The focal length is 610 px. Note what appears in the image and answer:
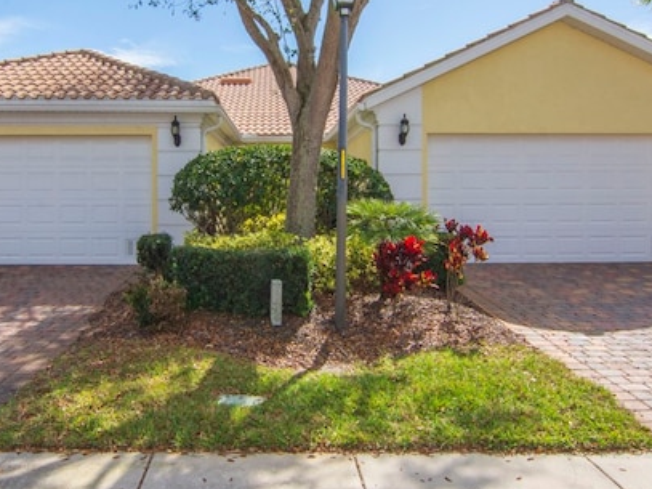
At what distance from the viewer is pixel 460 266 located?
7.08 meters

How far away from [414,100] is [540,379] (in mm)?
6577

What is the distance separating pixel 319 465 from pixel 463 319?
3.36 metres

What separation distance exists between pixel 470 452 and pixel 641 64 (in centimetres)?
964

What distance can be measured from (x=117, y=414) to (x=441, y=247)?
4.81 m

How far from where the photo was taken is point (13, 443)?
389 centimetres

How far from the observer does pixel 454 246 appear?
695 centimetres

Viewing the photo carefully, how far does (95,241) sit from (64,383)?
6369 mm

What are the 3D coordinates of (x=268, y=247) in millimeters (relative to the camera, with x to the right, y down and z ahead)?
(-665, 29, 6918)

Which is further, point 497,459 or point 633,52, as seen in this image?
point 633,52

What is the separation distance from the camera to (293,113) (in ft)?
26.7

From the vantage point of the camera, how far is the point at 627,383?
5.33m

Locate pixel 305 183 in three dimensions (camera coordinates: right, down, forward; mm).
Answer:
(-287, -815, 8053)

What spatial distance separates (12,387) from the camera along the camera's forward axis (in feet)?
16.0

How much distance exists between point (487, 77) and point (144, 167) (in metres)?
6.33

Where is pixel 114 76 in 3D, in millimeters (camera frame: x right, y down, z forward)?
(-4110, -3263, 11287)

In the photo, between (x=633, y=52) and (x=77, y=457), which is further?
(x=633, y=52)

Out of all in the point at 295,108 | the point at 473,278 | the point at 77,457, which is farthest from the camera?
the point at 473,278

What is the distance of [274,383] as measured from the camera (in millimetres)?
4999

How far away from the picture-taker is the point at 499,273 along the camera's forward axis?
33.6ft

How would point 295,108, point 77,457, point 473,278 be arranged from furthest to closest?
point 473,278, point 295,108, point 77,457

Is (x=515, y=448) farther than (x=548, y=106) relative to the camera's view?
No

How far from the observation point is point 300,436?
13.4 ft
